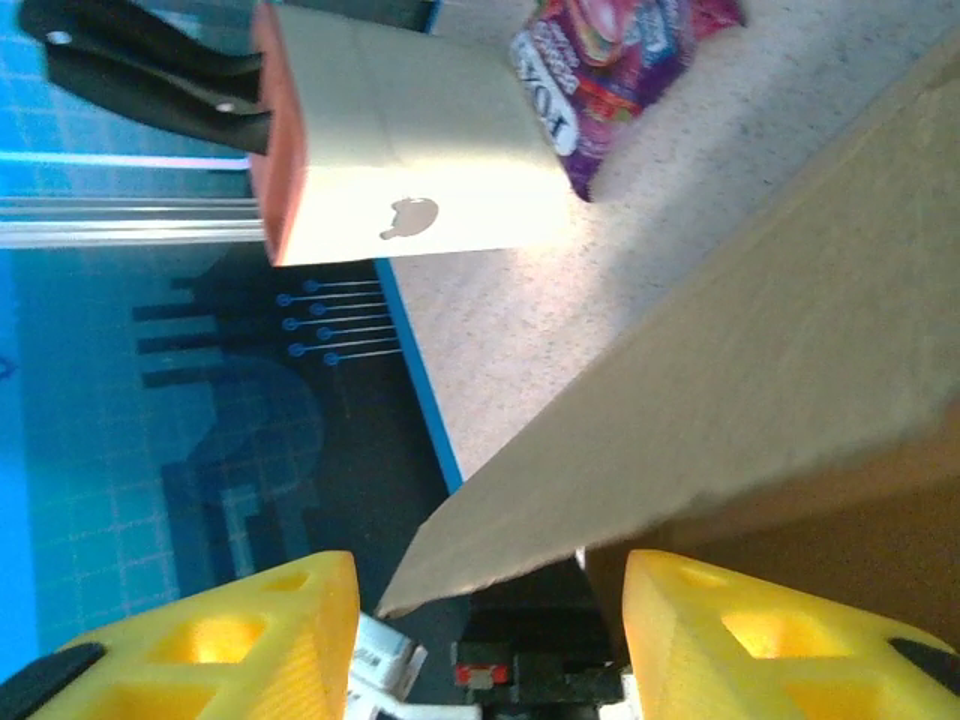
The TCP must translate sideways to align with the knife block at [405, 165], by 5.0 cm to the left.
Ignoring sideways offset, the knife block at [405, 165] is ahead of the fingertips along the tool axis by 30.7 cm.
